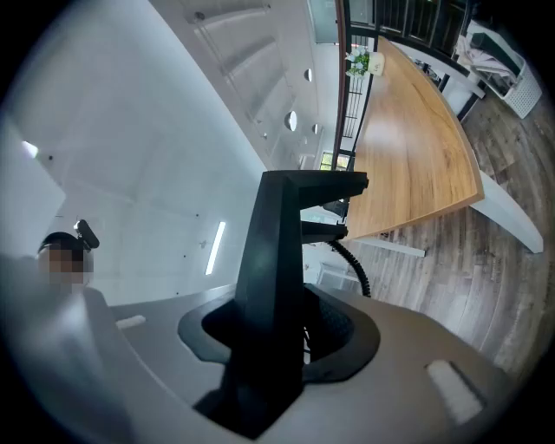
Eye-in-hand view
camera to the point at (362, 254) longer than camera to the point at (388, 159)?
yes
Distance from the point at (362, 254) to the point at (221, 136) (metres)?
3.29 m
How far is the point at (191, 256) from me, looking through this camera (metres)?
3.00 m
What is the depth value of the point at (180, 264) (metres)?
2.77 m
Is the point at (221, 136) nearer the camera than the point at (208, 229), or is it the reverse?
the point at (221, 136)
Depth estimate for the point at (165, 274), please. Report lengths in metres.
2.44 m
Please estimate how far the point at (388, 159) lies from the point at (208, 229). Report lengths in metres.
3.76 m
